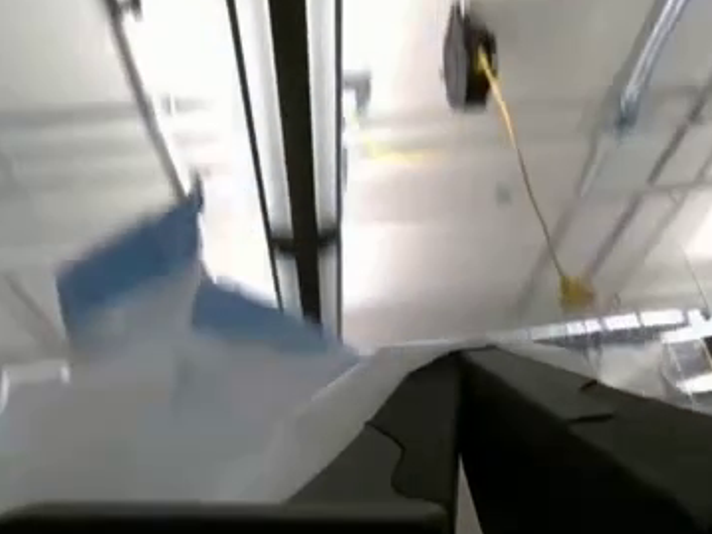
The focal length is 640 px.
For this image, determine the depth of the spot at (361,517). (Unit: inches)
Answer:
It's roughly 1.4 in from the lens.
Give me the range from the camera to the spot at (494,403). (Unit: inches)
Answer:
Its depth is about 3.3 in.
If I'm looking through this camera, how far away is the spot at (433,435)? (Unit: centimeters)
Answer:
Its depth is about 7.0 cm.
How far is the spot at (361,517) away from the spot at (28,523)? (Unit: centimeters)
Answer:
That's roughly 1.8 cm.
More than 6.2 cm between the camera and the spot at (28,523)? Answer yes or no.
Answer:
No
